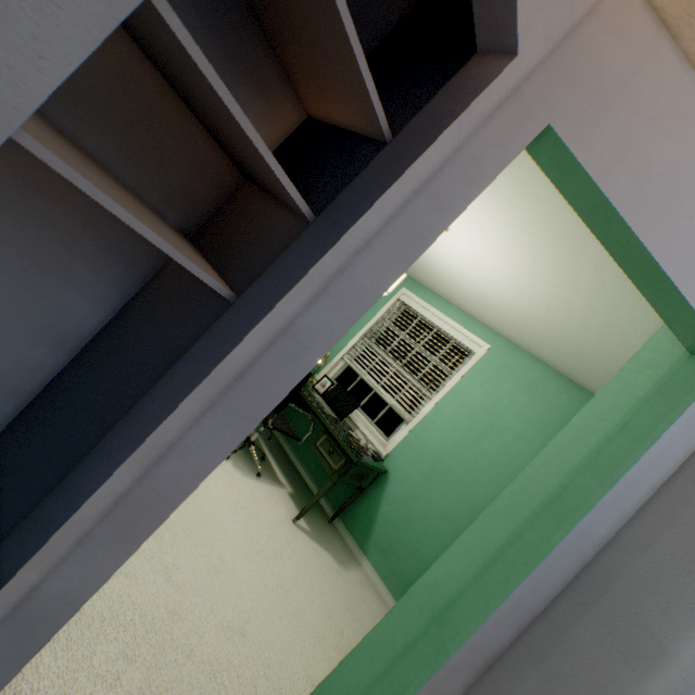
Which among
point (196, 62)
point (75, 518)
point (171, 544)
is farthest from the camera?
point (171, 544)

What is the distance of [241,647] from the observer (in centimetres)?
159

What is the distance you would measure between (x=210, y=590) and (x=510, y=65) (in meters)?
2.32

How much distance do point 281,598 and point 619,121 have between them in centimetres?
261

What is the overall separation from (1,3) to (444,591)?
71.0 inches

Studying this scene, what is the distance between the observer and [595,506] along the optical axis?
1.04 metres

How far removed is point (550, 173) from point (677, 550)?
1.09 meters

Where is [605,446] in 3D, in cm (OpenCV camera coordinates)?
(86, 33, 115)

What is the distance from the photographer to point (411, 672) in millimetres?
1092

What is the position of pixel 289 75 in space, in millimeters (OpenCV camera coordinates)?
(-179, -836, 1068)

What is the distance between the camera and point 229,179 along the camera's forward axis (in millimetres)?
1164

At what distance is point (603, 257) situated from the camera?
1687mm

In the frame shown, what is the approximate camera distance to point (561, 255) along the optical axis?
190 centimetres

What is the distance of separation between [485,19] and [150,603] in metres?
2.24

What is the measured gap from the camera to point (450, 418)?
337 centimetres

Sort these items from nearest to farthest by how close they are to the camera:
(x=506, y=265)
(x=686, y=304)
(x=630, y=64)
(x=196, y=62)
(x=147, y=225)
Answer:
(x=196, y=62) < (x=147, y=225) < (x=630, y=64) < (x=686, y=304) < (x=506, y=265)

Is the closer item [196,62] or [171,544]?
[196,62]

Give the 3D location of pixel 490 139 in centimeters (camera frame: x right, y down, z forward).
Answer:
(36, -53, 89)

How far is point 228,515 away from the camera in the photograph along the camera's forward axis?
89.7 inches

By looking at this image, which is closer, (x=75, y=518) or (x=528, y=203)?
(x=75, y=518)

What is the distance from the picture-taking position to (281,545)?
2.46 meters

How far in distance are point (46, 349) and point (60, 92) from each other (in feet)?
2.43
